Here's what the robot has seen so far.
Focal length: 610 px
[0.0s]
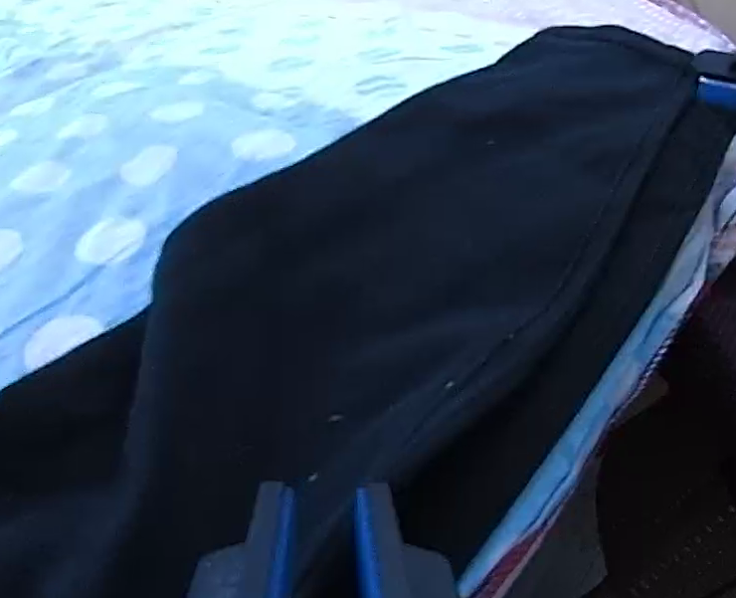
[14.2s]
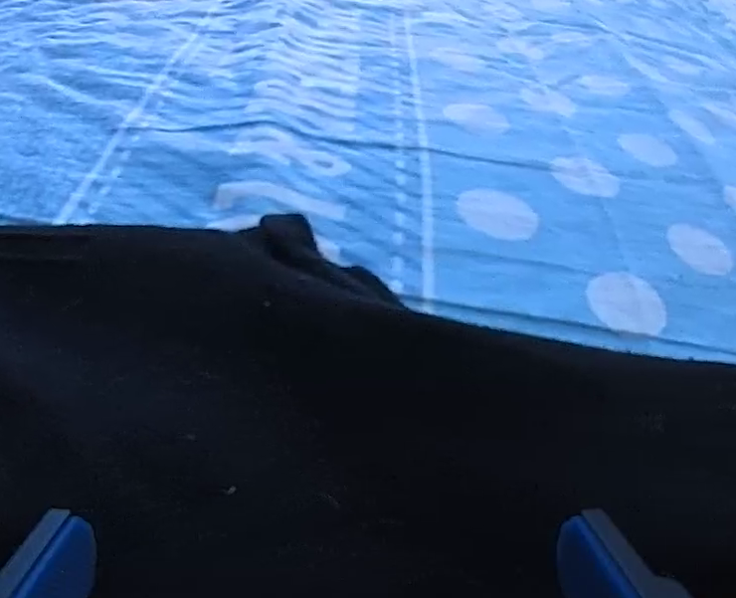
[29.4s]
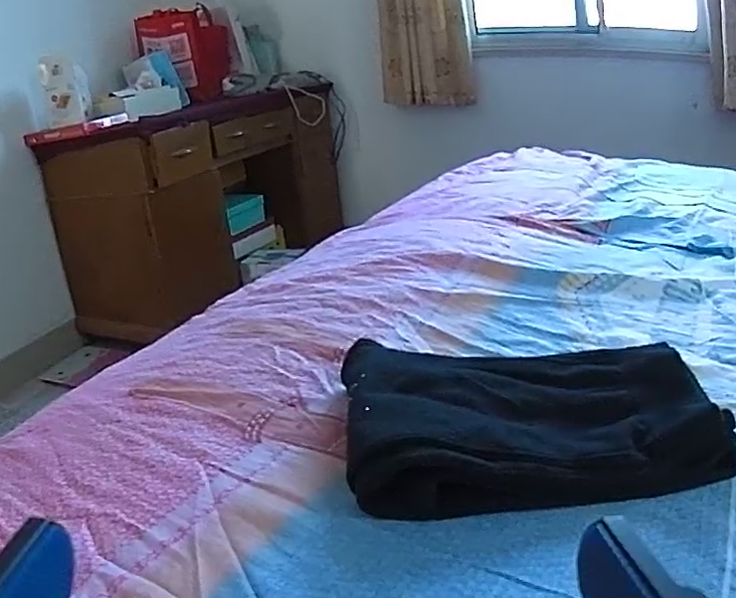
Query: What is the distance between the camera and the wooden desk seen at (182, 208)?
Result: approx. 1780mm
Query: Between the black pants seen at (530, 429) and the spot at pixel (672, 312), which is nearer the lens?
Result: the black pants seen at (530, 429)
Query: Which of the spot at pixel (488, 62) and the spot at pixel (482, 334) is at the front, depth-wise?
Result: the spot at pixel (482, 334)
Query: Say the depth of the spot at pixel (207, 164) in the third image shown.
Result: approx. 1845mm
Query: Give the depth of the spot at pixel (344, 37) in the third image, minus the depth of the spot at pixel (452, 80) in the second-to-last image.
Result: 2094mm
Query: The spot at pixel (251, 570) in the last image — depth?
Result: approx. 295mm
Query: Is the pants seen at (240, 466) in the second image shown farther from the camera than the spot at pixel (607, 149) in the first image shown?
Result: no
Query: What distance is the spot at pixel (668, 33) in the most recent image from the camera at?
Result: approx. 1884mm
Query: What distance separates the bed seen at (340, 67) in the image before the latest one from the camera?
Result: approx. 282mm
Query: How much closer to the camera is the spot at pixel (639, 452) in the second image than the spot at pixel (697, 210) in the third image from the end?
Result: 110mm
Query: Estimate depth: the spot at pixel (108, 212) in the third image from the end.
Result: approx. 244mm
